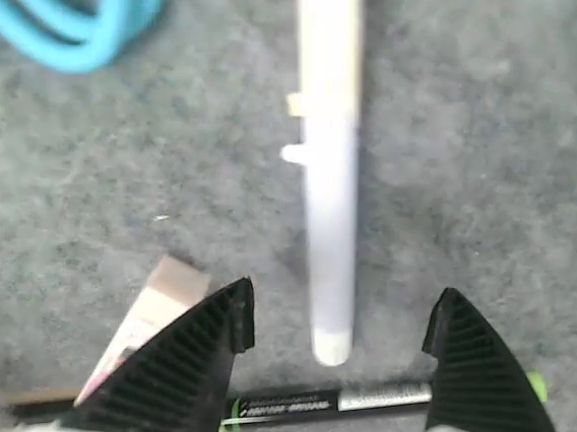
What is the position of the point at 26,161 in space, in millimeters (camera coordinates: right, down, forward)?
(-70, -14, 123)

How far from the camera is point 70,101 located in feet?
0.376

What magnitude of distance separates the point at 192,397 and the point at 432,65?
8.8 cm

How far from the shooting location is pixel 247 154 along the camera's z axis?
118 mm

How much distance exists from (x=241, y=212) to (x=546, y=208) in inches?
3.18

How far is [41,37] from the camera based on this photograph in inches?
4.14

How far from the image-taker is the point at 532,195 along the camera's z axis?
4.65 inches

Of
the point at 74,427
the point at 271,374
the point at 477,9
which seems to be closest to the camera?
the point at 74,427

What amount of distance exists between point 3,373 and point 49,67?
117mm

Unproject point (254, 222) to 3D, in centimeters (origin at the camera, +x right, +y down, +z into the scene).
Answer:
(-1.0, 0.2, 12.8)

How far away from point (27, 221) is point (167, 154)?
0.159 ft

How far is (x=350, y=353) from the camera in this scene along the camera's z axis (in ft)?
0.486

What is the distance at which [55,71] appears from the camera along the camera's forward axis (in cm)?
11.1

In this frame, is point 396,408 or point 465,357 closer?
point 465,357

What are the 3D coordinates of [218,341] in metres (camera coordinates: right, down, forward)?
(-0.016, 0.029, 0.106)

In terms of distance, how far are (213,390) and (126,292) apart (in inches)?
2.28

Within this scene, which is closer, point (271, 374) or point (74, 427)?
point (74, 427)

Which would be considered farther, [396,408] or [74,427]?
[396,408]

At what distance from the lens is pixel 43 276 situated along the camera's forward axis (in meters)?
0.142

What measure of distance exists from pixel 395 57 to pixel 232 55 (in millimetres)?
37

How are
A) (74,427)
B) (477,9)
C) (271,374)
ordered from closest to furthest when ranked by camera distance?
(74,427)
(477,9)
(271,374)

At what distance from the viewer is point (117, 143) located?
0.391ft

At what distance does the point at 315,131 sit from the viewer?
10.9 cm
